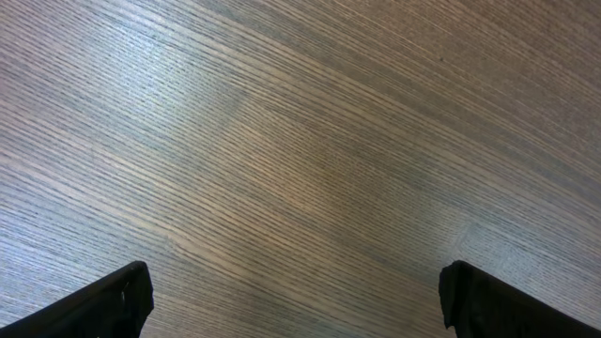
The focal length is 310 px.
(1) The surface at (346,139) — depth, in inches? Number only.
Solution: 7.1
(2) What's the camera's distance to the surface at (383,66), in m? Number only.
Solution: 0.178
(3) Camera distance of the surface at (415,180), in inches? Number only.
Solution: 7.4
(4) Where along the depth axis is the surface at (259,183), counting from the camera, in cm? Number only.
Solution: 17.7
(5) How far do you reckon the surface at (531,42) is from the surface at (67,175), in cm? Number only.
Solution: 28.2
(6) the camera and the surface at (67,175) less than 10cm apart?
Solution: no
